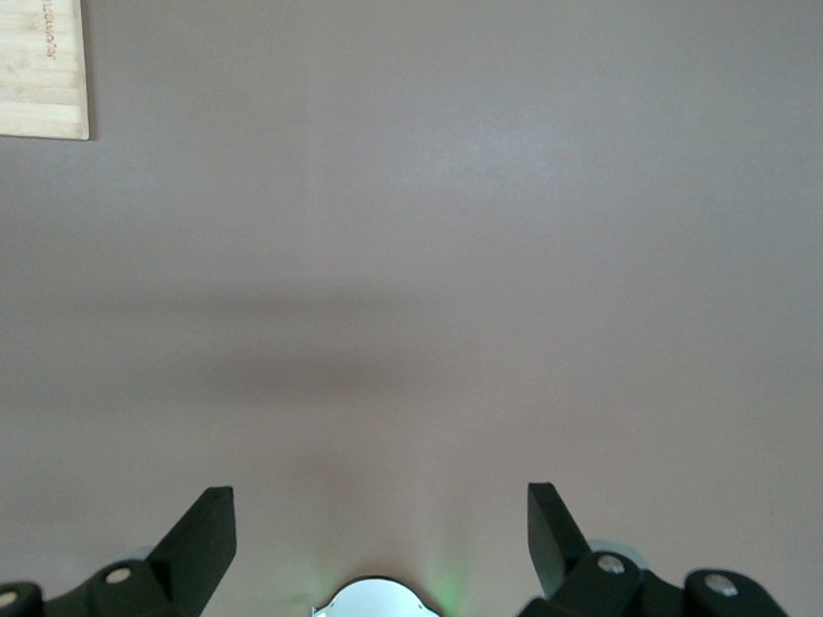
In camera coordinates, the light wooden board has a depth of 57 cm.
